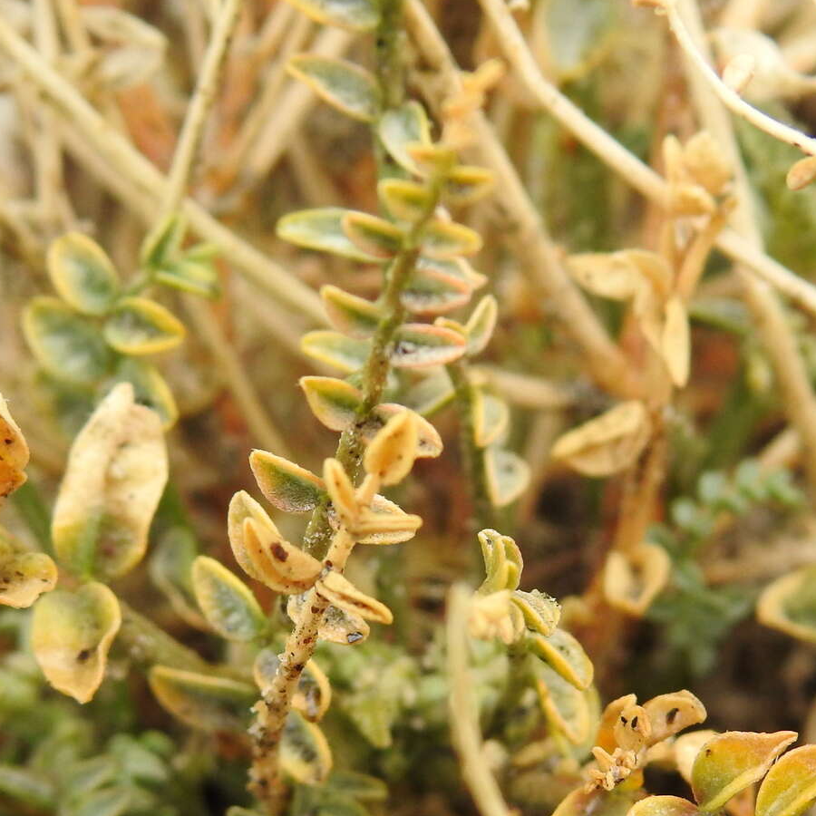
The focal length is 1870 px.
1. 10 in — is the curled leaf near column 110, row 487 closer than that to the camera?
Yep.
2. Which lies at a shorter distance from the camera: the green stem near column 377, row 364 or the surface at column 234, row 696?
The green stem near column 377, row 364.
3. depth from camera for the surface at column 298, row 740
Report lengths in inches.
6.3 in.
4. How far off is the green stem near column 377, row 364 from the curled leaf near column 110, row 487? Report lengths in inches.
1.0 in.
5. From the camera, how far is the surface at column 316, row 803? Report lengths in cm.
16.8 cm.
